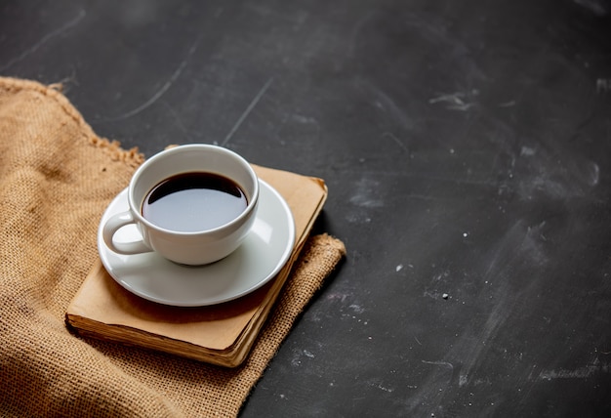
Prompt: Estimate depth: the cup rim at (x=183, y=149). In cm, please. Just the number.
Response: 86.5

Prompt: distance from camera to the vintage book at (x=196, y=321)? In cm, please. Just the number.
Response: 83.2

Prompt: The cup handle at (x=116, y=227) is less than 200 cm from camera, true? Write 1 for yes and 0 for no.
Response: 1

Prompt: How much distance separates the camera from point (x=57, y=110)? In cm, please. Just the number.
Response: 99.4

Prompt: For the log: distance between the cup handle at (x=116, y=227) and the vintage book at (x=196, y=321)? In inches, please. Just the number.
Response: 3.6

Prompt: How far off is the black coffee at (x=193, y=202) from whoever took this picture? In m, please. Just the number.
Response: 0.854

